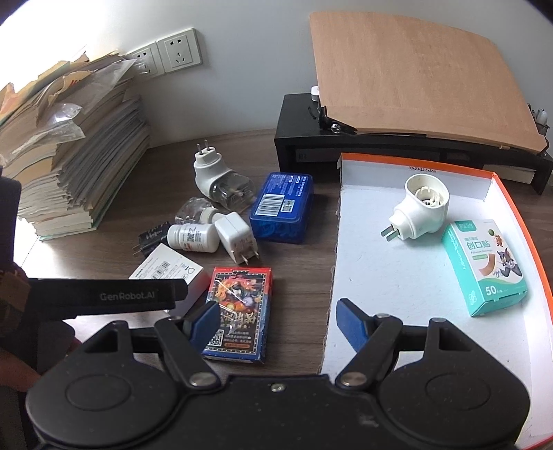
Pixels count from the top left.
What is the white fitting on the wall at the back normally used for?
Plugging in electrical devices

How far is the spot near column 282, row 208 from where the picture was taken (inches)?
11.1 inches

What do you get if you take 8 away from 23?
15

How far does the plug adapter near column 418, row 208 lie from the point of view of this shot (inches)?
9.1 inches

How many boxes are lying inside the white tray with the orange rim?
One

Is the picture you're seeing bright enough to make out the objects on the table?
Yes, the scene is well lit and the objects are easy to make out.

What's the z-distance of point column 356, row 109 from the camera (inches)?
10.7 inches

